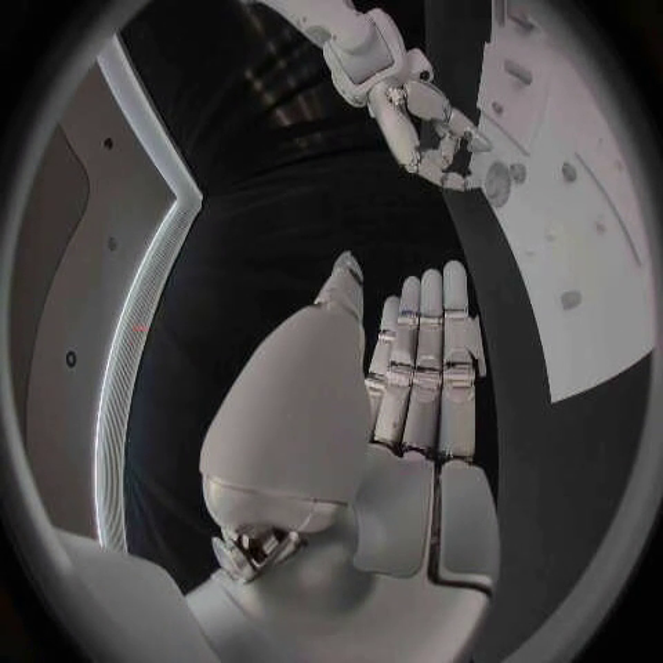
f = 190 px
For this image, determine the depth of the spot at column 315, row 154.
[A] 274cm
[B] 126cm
[B] 126cm
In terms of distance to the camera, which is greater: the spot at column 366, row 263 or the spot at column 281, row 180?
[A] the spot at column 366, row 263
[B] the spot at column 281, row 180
[B] the spot at column 281, row 180
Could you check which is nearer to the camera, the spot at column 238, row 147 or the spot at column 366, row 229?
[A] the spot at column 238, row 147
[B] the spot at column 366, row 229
[B] the spot at column 366, row 229
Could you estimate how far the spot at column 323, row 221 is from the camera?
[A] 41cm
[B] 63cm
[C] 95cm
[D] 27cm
[C] 95cm
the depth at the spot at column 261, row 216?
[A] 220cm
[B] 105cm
[B] 105cm
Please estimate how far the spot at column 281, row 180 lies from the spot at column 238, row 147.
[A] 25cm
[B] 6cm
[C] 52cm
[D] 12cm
[C] 52cm
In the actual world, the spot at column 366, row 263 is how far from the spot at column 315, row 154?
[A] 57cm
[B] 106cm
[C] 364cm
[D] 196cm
[B] 106cm
